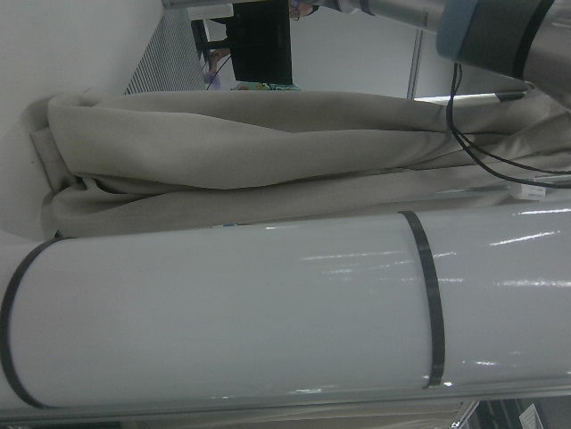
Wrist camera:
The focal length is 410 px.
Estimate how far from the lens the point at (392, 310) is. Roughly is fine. 24 cm from the camera.
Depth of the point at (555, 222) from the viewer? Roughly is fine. Maybe 27 cm.
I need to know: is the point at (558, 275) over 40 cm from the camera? nope
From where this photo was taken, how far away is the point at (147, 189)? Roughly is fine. Roughly 64 cm from the viewpoint.
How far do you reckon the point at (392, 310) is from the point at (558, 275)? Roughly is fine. About 10 cm, straight-line.
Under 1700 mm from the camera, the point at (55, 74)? yep
